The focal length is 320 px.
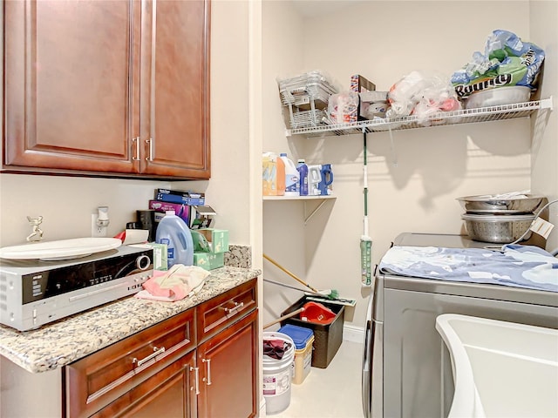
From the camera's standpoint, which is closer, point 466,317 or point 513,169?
point 466,317

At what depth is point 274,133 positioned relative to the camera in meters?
2.37

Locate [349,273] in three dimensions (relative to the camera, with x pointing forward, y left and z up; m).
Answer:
(2.71, -0.60, -0.55)

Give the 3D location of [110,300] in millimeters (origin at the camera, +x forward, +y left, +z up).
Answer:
(1092, 579, -313)

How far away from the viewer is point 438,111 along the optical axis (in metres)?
2.01

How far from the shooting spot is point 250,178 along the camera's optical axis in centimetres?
161

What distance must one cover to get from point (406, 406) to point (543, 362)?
1.79 feet

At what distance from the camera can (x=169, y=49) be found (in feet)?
4.73

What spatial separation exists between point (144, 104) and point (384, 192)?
1.88 m

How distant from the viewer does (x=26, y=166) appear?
100 centimetres

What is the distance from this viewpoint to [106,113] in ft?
3.97

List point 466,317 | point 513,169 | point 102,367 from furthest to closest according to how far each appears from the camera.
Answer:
1. point 513,169
2. point 466,317
3. point 102,367

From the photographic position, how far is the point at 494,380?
0.95 meters

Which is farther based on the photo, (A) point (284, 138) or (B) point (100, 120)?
(A) point (284, 138)

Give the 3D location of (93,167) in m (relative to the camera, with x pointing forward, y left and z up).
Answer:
(1.17, 0.68, 0.15)

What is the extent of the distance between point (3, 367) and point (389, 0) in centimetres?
313

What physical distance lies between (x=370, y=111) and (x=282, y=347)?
5.51ft

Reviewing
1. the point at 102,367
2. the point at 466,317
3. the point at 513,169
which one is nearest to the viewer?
the point at 102,367

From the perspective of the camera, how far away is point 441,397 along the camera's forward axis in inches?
47.3

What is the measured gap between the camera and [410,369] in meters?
1.25

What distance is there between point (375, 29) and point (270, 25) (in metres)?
0.88

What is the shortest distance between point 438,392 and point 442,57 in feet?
7.26
